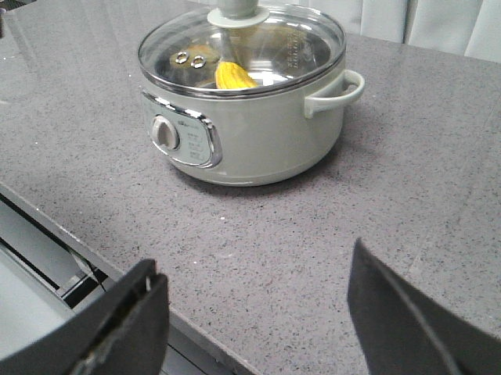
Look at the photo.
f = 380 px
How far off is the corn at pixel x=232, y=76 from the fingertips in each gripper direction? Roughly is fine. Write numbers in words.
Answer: Left: two centimetres, up: three centimetres, forward: thirty-two centimetres.
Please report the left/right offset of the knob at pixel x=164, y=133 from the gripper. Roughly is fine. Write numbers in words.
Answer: Left: nine centimetres.
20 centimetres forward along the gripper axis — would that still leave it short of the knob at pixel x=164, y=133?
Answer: Yes.
